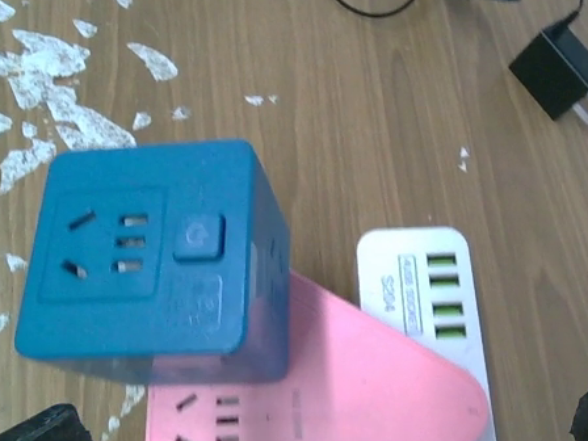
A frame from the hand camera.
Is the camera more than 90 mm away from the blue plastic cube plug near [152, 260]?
Yes.
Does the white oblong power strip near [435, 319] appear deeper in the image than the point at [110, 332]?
Yes.
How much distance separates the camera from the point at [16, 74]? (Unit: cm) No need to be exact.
24 cm.
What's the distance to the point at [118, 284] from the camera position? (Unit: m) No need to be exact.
0.13 m.
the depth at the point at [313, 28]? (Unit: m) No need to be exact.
0.30 m.
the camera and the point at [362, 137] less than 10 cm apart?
No.
